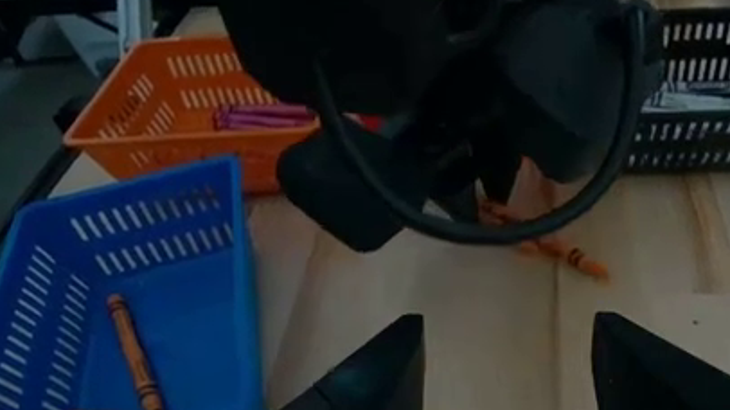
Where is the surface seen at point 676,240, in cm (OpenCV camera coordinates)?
(16.8, 1.8, 29.3)

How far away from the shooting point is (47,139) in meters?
1.911

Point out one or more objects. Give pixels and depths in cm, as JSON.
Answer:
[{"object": "orange basket", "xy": [164, 99], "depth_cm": 44.6}, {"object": "blue basket", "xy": [38, 364], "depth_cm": 28.7}]

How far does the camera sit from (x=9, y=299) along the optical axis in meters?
0.289

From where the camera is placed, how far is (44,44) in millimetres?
2221

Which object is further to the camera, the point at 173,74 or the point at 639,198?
the point at 173,74

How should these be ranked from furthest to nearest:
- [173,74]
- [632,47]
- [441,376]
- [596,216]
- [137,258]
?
[173,74], [137,258], [596,216], [441,376], [632,47]

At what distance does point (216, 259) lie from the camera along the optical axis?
34.9 cm

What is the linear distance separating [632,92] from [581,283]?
0.414 feet

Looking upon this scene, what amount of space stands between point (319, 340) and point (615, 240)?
0.544 ft

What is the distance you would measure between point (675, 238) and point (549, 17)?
16.5 centimetres

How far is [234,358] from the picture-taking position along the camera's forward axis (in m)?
0.298

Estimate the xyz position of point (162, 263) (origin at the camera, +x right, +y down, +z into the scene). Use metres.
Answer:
(-0.113, 0.034, 0.351)

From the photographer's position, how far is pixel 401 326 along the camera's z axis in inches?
3.90

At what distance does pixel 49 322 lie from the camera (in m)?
0.305

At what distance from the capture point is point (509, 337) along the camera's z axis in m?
0.273

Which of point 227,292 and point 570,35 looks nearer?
point 570,35

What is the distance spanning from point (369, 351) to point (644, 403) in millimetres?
40
